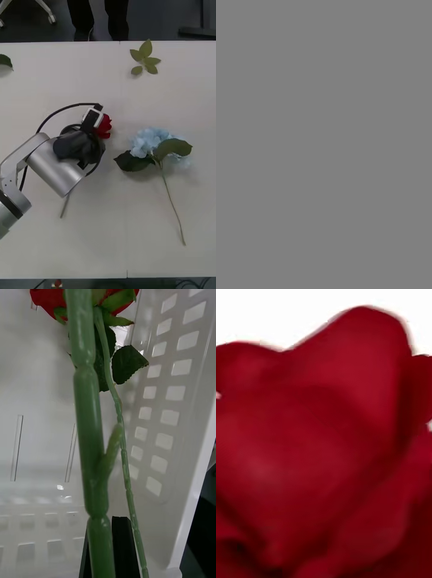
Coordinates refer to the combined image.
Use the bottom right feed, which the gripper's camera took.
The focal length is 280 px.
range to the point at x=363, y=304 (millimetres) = 134
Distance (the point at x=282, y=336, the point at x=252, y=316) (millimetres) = 19
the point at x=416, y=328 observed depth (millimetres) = 130
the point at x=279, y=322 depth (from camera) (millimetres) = 133
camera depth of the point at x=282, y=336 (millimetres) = 131
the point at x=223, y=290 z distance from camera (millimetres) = 138
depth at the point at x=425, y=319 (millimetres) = 131
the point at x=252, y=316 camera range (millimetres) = 134
